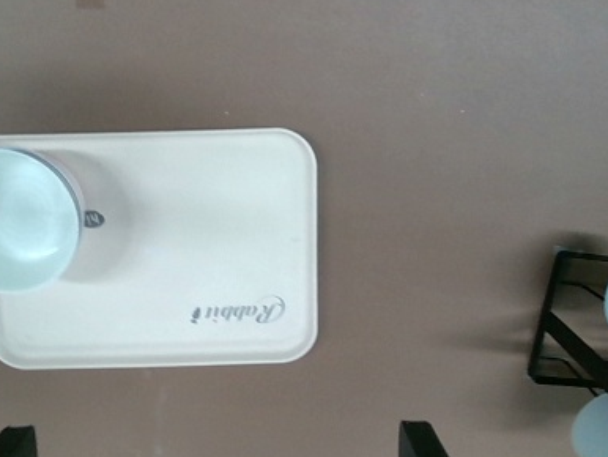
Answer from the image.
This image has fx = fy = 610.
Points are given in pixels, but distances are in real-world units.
Operator: How far is the spot at pixel (519, 148) located from the spot at pixel (276, 342)? Reply in plain English.
Robot: 0.279 m
Operator: Compute the depth of the spot at pixel (196, 306) in camera coordinates. Reply in plain English.
Robot: Somewhere near 0.561 m.
Operator: Where in the image can you see the tray?
Robot: (208, 229)
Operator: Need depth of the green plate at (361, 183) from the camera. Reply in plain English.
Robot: No green plate in view, so I can't say.
